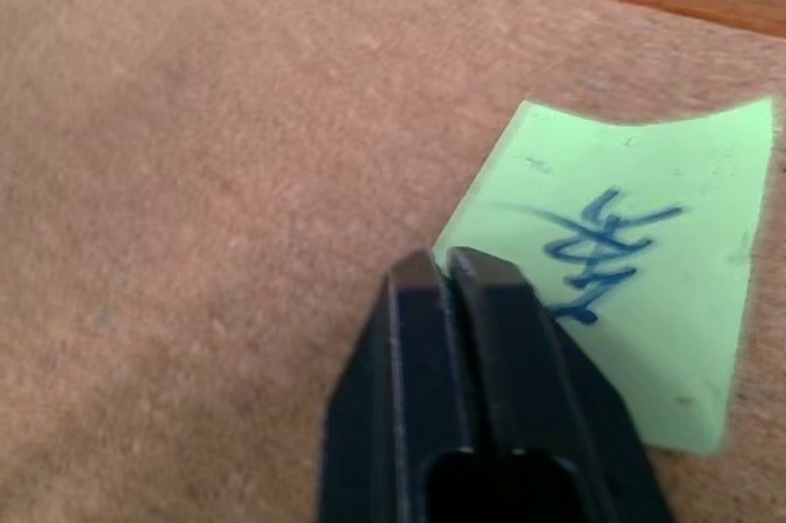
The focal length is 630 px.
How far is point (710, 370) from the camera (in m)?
0.088
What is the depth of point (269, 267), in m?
0.108
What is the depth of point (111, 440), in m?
0.092
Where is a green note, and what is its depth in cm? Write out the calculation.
Pixel: (631, 270)
Opposite edges: (445, 227), (750, 279)
Apparent span = sqrt((750 - 445)**2 + (279 - 227)**2) = 309 px
True span ~ 5.0 cm
Distance = focal length * true span / apparent span = 630 * 5.0 / 309 = 10.2 cm
